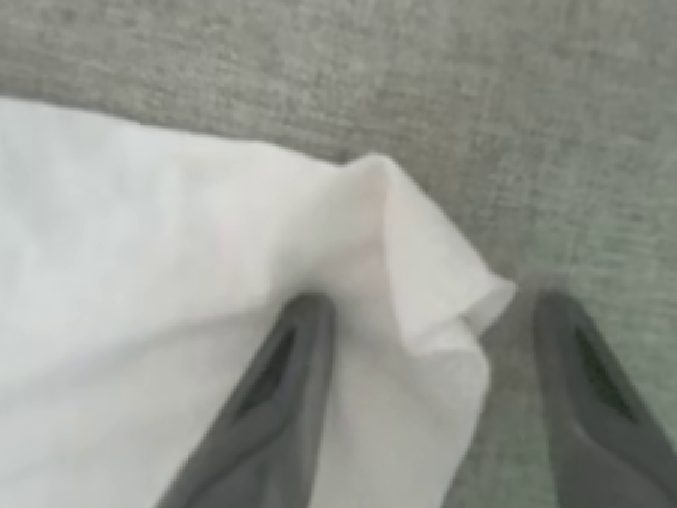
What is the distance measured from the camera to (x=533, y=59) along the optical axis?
10.0 centimetres

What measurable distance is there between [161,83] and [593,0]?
6.1 cm

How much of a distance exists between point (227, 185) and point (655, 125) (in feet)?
0.196

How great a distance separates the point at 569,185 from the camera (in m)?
0.098

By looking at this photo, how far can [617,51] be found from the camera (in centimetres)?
9.9

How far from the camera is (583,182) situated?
0.098 meters

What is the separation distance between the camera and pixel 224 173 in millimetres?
103

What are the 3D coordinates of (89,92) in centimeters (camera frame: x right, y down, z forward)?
(-3.4, -2.3, 10.7)

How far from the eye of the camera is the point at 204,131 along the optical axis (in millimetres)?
105

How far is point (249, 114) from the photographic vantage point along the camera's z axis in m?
0.105

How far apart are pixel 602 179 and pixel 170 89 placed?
0.202ft

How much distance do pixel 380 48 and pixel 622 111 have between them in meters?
0.035

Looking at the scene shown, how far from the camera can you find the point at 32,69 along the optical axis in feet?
0.353

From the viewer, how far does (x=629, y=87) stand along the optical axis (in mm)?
98

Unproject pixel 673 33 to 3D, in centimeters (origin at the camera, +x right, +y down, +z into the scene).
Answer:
(4.7, -3.1, 9.8)

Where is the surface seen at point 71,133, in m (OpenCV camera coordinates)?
(-0.036, -0.017, 0.105)
